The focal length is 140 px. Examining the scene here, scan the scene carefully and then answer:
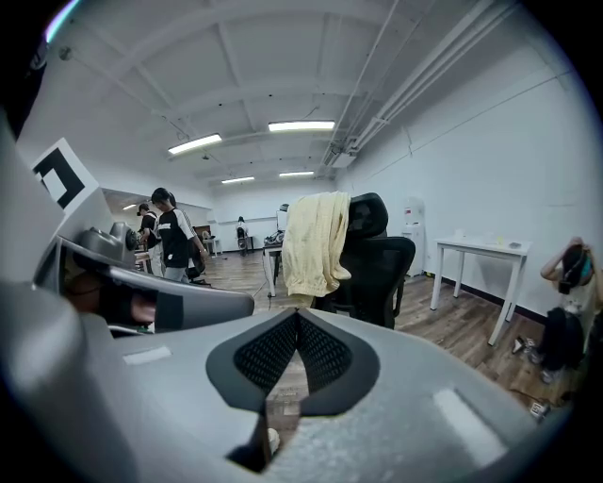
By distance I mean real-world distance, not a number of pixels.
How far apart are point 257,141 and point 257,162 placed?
1.454 m

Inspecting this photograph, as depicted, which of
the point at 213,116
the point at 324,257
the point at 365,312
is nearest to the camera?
the point at 324,257

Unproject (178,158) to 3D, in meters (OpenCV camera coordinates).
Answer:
(-3.506, -2.309, 3.062)

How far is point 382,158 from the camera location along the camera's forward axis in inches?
103.13

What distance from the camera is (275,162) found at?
15.312 ft

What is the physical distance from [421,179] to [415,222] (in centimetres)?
69.5

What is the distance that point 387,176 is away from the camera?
2.602 metres

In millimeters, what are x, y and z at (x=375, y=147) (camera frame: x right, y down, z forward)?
(1776, -2128, 2770)

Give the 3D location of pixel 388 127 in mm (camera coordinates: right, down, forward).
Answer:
(1809, -2249, 2175)

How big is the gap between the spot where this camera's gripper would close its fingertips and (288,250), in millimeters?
189

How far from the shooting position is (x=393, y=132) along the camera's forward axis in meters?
2.094

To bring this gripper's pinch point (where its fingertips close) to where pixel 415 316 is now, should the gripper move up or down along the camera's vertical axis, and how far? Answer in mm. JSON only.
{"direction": "down", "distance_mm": 717}

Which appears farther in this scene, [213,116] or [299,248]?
[213,116]

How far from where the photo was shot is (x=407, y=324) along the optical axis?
1010 mm

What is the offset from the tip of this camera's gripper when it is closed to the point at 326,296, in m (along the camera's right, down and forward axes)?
(0.148, 0.252, 0.603)

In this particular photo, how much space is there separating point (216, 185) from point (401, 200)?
6.030 m

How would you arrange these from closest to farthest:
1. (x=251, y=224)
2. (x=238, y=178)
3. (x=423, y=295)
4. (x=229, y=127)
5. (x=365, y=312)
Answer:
1. (x=365, y=312)
2. (x=423, y=295)
3. (x=229, y=127)
4. (x=238, y=178)
5. (x=251, y=224)

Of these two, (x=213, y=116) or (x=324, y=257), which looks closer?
(x=324, y=257)

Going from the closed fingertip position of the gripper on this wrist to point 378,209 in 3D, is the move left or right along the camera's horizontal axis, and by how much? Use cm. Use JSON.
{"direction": "right", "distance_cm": 22.0}

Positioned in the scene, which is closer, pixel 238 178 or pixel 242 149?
pixel 242 149

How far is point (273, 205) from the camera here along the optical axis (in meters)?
5.345

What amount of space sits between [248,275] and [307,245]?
299.1 centimetres

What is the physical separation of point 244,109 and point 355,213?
345.1cm

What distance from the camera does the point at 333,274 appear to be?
0.868 feet

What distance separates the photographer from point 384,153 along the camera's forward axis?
8.244 ft

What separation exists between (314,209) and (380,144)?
353.0 centimetres

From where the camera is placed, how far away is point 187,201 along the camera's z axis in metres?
3.957
